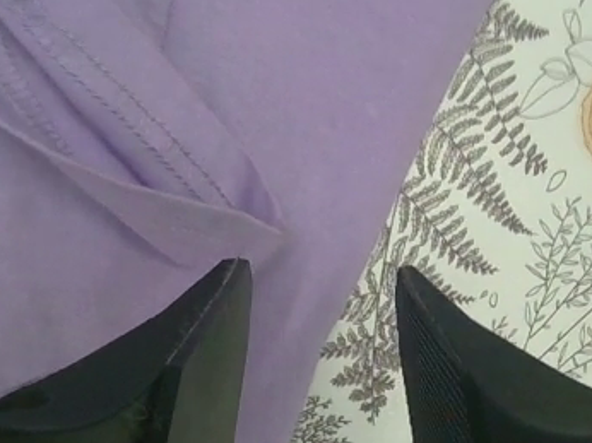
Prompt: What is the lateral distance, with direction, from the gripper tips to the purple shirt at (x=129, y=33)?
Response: Should be 4.7 centimetres left.

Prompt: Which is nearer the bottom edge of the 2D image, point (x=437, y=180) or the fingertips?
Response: The fingertips are nearer the bottom of the 2D image than point (x=437, y=180).

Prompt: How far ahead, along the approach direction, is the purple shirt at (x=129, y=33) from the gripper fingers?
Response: About 5.4 centimetres along the axis.

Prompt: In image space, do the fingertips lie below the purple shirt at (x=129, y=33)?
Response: Yes.

